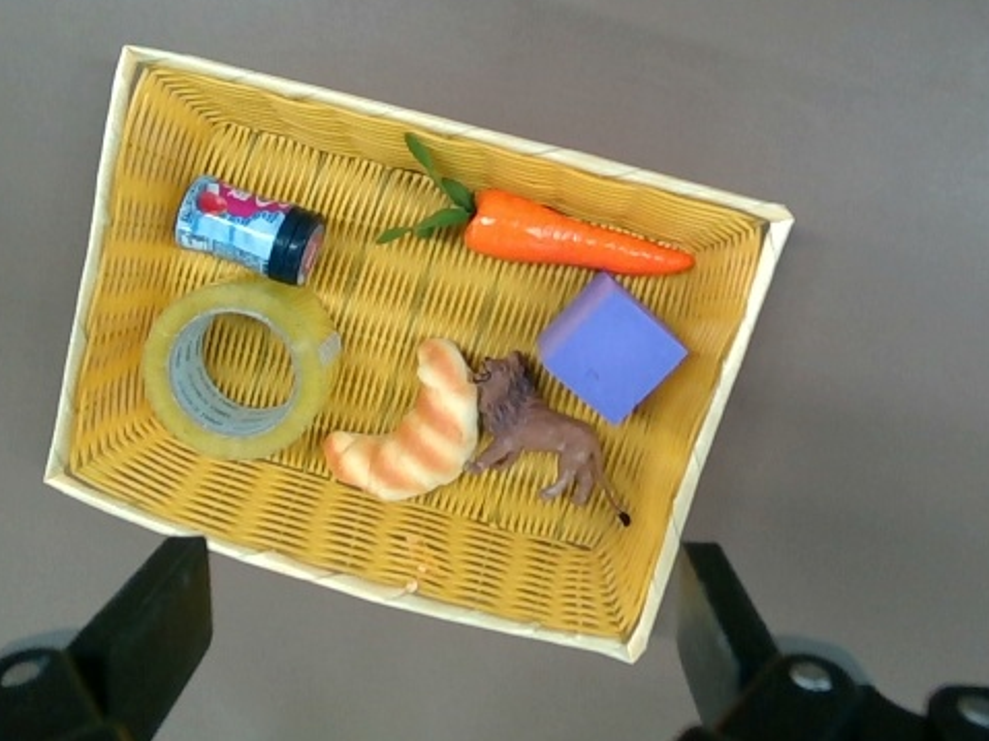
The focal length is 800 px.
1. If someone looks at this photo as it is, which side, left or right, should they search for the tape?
left
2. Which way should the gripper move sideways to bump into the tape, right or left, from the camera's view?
left
